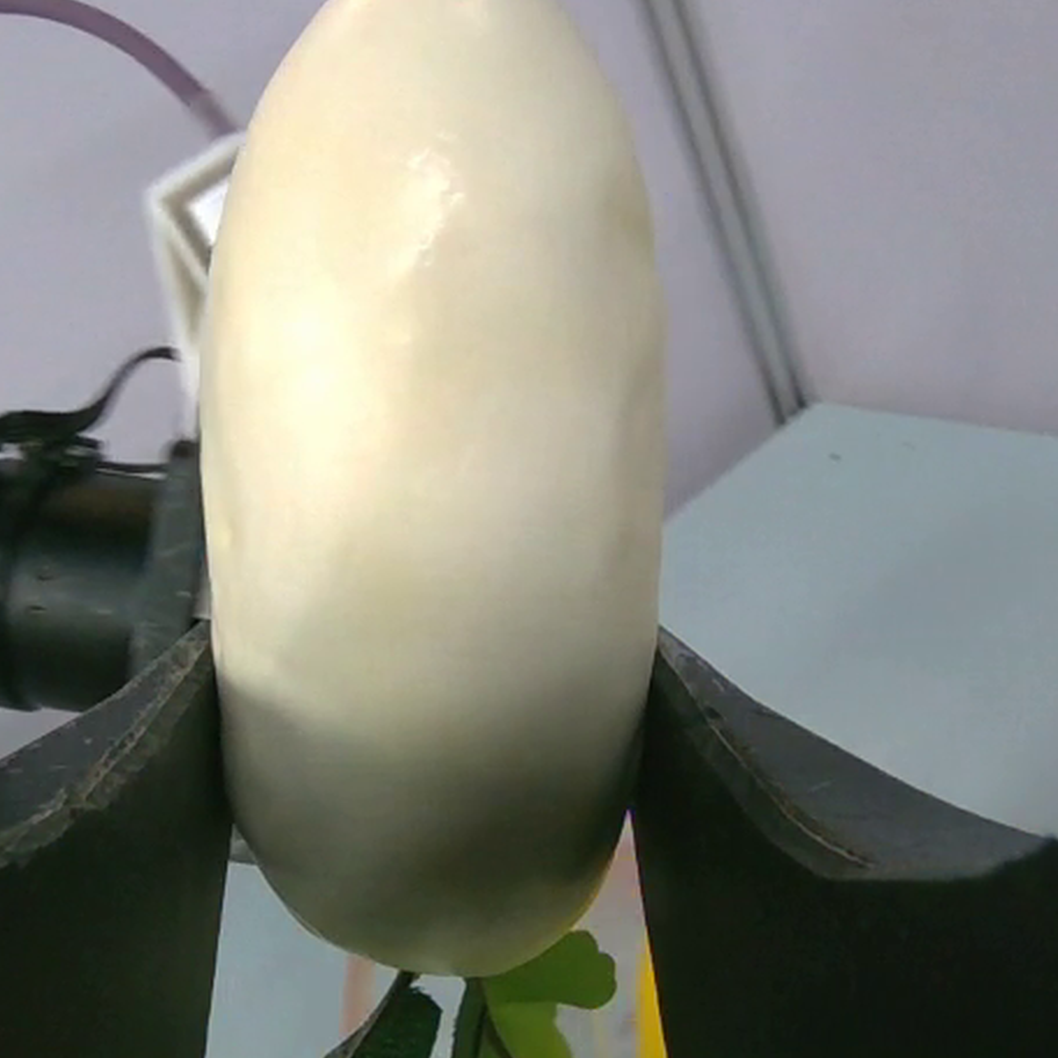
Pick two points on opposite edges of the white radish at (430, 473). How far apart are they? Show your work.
True span ≈ 5.2 cm
Edges: (200, 477), (664, 469)
Span in the image = sqrt((664 - 200)^2 + (477 - 469)^2) = 464 px
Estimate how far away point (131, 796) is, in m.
0.087
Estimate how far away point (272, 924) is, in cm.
62.1
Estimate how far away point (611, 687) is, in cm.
11.4
